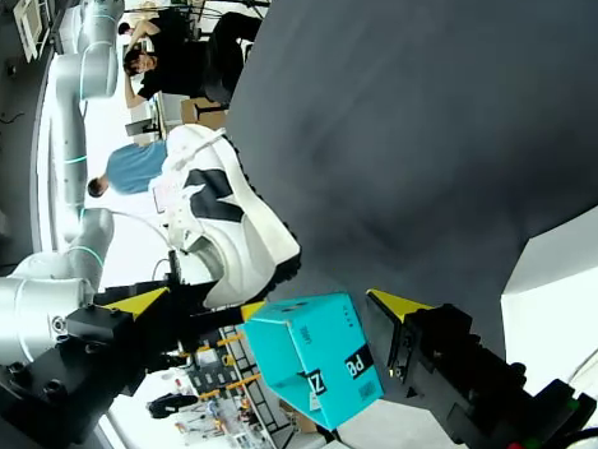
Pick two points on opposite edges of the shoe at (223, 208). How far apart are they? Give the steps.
True size ~ 12.8 cm
Opposite edges: (171, 243), (253, 189)
Size in the image = sqrt((253 - 171)**2 + (243 - 189)**2) = 98 px
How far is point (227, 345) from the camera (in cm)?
245.0
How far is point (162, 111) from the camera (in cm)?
326.8
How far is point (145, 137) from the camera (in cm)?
340.2
